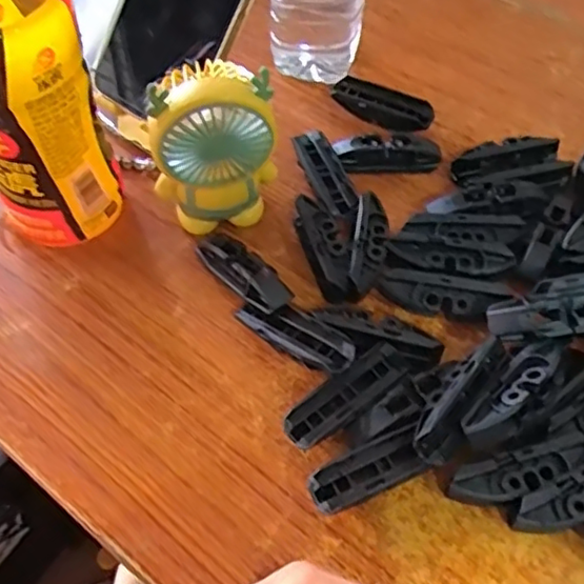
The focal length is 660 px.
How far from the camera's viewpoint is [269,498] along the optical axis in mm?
324

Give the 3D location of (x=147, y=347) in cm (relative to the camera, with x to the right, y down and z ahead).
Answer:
(-7.9, 3.1, 36.5)

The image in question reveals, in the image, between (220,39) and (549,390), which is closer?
(549,390)

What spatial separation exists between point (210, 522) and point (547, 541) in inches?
6.20

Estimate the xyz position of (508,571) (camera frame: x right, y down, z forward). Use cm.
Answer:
(9.8, 12.6, 30.6)

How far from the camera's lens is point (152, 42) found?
399 mm

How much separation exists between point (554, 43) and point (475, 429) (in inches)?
14.02

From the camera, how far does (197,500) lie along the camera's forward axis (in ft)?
1.062

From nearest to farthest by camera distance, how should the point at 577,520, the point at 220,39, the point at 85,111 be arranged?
1. the point at 577,520
2. the point at 85,111
3. the point at 220,39

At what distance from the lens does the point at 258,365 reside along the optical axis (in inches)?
14.15

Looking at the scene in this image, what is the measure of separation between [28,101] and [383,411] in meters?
0.227

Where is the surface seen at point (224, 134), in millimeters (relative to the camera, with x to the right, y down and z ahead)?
(-35, -82, 340)

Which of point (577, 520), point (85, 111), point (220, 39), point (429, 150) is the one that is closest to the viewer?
point (577, 520)

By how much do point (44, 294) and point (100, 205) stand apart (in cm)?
6.1

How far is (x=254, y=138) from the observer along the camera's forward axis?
34.6 centimetres

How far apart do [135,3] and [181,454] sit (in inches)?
10.65

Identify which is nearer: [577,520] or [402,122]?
[577,520]

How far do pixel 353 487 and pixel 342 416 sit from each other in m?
0.035

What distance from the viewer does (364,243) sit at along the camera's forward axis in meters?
0.384

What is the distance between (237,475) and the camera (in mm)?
329

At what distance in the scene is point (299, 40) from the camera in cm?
47.4

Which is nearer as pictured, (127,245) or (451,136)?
(127,245)

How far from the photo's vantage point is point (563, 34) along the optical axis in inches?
20.76
